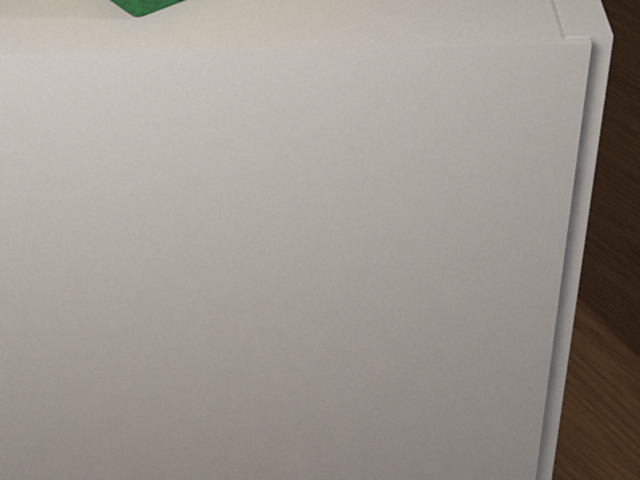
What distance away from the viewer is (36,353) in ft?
1.544

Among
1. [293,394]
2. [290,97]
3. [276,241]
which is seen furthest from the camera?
[293,394]

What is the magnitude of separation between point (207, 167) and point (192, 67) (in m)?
0.035

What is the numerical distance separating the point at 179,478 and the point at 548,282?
0.153 metres

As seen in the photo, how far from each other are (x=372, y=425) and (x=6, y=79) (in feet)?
0.587

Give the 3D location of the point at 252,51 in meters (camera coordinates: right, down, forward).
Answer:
(-0.019, -0.053, 0.401)

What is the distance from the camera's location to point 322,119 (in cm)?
41.5

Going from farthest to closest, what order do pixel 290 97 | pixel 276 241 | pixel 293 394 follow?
pixel 293 394 → pixel 276 241 → pixel 290 97

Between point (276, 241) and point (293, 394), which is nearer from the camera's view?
point (276, 241)

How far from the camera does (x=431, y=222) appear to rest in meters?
0.440

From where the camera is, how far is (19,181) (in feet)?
1.401

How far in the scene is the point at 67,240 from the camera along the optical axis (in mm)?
441

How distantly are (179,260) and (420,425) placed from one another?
11.0 centimetres

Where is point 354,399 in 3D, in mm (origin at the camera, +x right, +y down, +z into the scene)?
(12, 55, 487)

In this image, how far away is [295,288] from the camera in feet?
1.495

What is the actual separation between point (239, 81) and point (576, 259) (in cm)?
12.7

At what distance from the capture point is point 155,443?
499 mm

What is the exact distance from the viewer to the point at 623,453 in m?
1.938

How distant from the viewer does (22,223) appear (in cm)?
43.7

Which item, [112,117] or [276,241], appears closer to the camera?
[112,117]

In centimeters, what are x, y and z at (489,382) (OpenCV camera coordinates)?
(5.8, 4.8, 48.4)

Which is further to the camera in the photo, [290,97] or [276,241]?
[276,241]

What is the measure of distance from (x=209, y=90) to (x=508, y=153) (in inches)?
3.59
